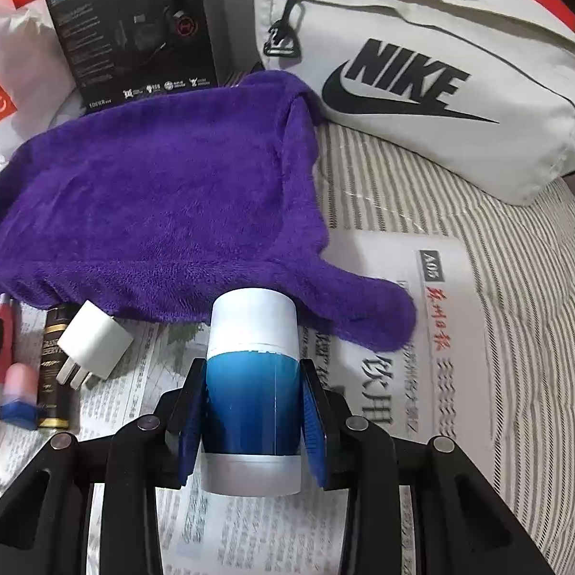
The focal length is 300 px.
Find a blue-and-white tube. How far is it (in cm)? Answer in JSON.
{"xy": [252, 388], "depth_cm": 8.9}
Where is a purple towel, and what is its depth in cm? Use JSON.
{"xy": [151, 197], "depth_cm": 19.8}
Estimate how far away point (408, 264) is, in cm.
14.8
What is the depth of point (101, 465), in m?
0.061
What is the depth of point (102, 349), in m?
0.127
